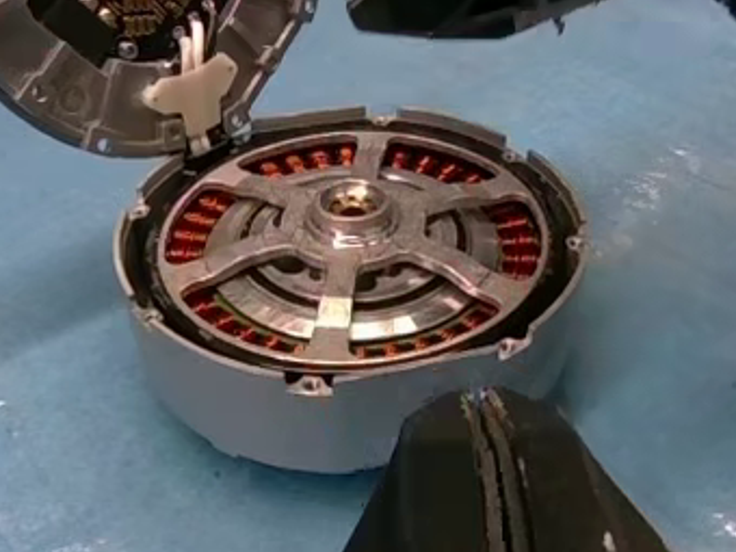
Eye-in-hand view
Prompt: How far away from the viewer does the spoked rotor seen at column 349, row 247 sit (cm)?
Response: 17.5 centimetres

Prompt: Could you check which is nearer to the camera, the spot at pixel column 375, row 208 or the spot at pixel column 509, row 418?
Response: The spot at pixel column 509, row 418

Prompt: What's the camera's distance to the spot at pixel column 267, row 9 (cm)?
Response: 20.7 centimetres

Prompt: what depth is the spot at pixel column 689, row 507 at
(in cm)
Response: 16.9 centimetres

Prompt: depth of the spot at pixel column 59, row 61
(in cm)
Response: 17.2 centimetres

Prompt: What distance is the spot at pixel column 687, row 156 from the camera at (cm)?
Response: 26.1 centimetres

